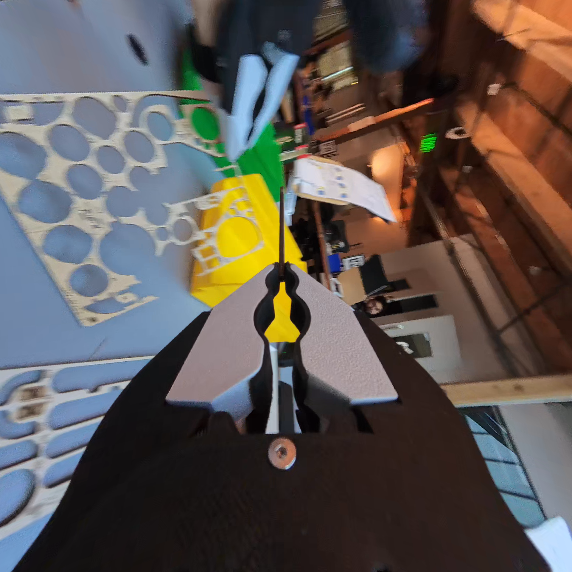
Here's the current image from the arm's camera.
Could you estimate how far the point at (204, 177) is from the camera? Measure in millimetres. The camera is 442 mm from the point at (204, 177).
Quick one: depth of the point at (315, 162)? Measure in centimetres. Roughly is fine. Somewhere near 106 cm.
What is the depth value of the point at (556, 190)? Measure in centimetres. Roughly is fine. 286 cm from the camera.
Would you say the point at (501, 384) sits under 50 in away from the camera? no
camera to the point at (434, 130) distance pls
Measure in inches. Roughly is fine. About 184 in from the camera.
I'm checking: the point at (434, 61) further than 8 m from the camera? no
